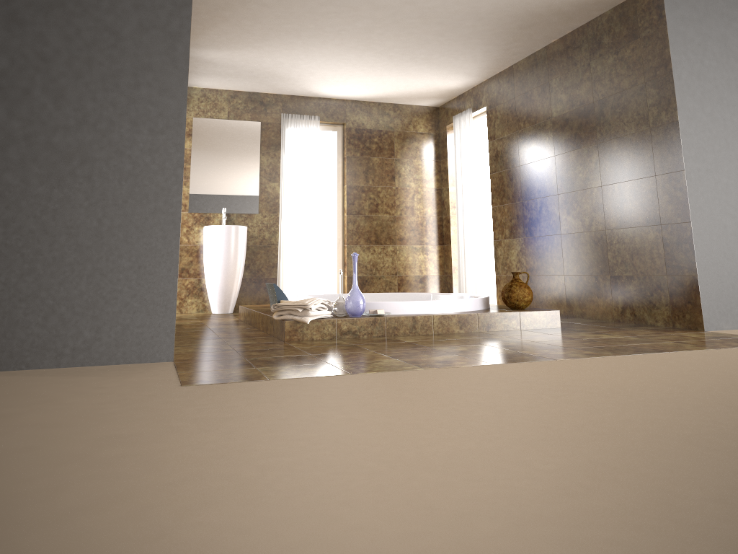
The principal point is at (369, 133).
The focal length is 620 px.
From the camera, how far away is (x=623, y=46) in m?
4.97

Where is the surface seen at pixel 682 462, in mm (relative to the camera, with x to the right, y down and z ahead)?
(684, 716, 1360)

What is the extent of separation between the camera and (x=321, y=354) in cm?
319

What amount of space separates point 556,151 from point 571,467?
460 cm

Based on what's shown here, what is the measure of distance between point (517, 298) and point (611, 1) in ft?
8.07

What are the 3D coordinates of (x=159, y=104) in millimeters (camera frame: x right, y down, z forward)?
(-1089, -149, 3239)

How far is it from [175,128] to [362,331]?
5.79 feet

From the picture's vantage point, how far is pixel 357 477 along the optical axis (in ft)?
4.22

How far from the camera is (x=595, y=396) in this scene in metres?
2.07

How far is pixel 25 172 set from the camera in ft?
9.74

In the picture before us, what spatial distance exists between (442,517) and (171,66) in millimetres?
2715

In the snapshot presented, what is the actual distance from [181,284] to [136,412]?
16.4 ft

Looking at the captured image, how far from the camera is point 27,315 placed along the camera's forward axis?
285 cm

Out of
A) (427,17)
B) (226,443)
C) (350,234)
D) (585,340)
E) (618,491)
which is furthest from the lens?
(350,234)

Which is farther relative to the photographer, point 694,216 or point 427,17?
point 427,17

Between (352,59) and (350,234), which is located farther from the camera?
(350,234)

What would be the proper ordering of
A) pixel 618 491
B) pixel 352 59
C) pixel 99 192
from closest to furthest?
pixel 618 491
pixel 99 192
pixel 352 59

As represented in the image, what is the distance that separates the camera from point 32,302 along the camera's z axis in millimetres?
2866

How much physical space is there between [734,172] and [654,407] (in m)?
3.17

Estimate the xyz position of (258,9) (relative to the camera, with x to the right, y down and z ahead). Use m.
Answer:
(-0.90, -1.01, 5.05)

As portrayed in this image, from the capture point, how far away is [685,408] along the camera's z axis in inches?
73.7

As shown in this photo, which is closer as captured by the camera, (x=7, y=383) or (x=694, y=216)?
(x=7, y=383)

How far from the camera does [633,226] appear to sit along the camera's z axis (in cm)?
476
